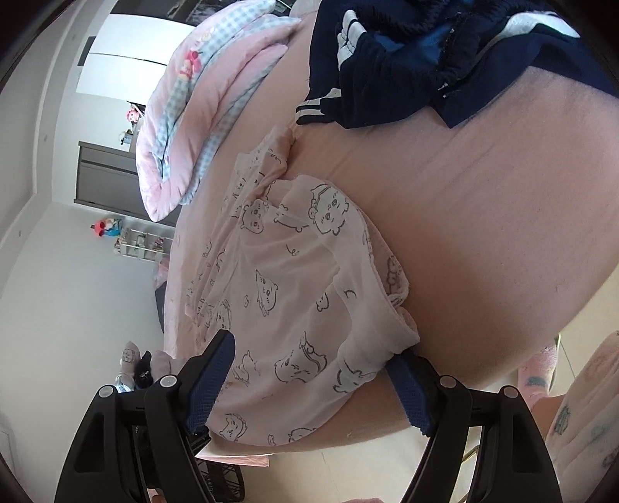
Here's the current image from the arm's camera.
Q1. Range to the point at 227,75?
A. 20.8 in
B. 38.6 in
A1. A. 20.8 in

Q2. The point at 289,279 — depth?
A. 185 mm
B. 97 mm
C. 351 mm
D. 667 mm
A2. A. 185 mm

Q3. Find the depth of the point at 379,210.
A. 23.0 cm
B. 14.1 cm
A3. B. 14.1 cm

